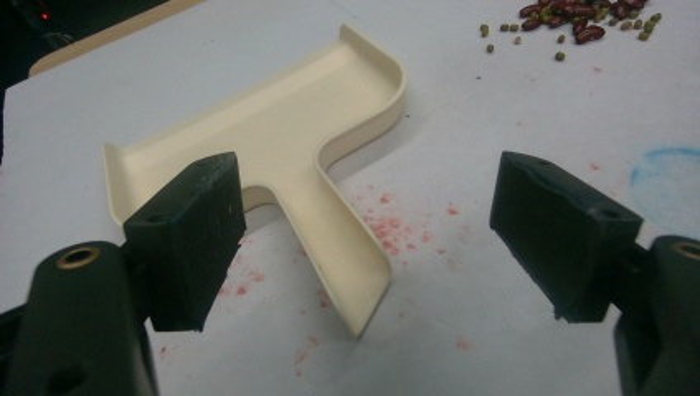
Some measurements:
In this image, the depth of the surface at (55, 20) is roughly 56.4 inches.
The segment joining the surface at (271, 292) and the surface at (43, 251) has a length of 5.7 inches.
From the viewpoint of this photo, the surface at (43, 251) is 7.9 inches away.
